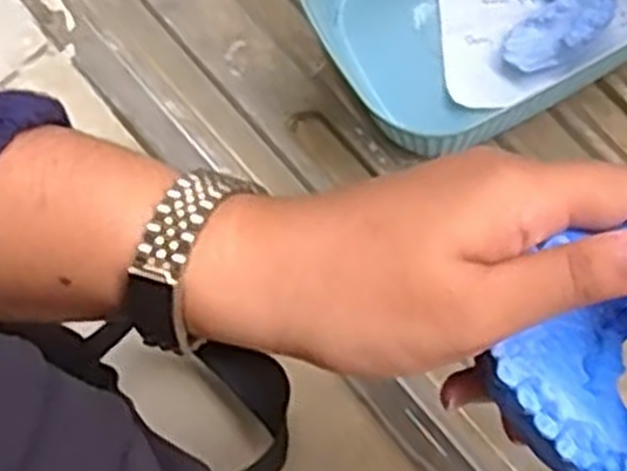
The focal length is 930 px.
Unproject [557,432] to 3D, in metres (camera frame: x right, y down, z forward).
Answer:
(0.065, 0.053, 0.250)

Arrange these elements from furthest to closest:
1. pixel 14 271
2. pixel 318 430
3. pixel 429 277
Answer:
pixel 318 430 → pixel 14 271 → pixel 429 277

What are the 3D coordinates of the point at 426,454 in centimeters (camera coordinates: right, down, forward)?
(5.0, 9.5, 41.4)

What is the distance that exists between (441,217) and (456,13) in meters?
0.220

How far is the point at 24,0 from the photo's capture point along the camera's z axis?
46.2 centimetres

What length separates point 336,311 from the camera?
0.799 feet

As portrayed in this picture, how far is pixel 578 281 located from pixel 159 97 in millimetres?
267

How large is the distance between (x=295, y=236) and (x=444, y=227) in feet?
0.132

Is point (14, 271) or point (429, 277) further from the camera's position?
point (14, 271)

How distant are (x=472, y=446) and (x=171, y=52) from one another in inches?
9.18

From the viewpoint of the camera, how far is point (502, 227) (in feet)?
0.791

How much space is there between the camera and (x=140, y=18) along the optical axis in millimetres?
461

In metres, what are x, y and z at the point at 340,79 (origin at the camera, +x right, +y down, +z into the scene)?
(0.013, -0.075, 0.444)

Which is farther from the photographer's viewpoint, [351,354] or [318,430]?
[318,430]

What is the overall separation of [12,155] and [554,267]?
0.151m

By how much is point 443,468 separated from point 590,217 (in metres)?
0.193

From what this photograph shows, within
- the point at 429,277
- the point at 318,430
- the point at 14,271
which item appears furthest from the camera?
the point at 318,430

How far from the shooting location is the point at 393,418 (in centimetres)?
41.8

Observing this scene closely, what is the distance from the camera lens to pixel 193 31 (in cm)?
45.7

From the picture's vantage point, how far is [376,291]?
0.241 metres

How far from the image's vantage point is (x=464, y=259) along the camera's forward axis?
0.239 meters

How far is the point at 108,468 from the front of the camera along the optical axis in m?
0.232
